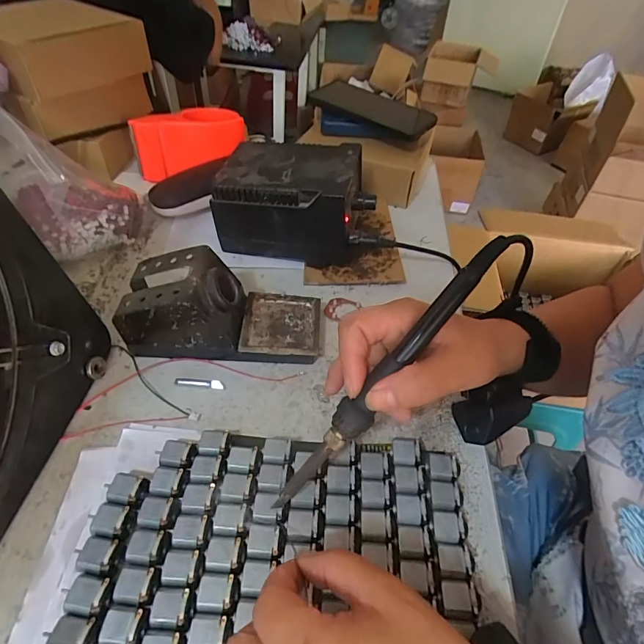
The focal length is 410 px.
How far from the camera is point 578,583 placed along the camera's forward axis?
0.325 m

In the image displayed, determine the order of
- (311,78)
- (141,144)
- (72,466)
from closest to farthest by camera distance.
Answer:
(72,466) → (141,144) → (311,78)

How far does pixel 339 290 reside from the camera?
0.428m

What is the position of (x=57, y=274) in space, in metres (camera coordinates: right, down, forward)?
(-0.194, -0.035, 0.300)

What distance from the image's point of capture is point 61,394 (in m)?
0.303

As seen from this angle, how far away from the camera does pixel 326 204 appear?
386mm

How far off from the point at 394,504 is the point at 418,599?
101 mm

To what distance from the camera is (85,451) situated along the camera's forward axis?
11.70 inches

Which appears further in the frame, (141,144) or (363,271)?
(141,144)

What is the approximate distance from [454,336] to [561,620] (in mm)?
252

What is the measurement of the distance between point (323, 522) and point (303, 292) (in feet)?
0.752

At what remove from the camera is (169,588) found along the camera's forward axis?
0.234m

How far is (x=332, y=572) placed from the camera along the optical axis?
0.195 m

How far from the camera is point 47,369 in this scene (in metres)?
0.289

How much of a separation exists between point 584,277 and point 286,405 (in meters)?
0.731

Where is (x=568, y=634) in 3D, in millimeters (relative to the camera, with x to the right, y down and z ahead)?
(184, 233, 305)

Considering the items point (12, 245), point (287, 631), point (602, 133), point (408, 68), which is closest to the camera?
point (287, 631)

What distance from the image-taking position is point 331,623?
0.160 m

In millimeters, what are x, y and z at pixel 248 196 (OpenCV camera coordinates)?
(-72, -122, 398)

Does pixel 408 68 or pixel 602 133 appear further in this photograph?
pixel 408 68

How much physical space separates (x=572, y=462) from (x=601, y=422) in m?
0.251

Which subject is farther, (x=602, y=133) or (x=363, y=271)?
(x=602, y=133)

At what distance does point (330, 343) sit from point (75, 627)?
10.05 inches
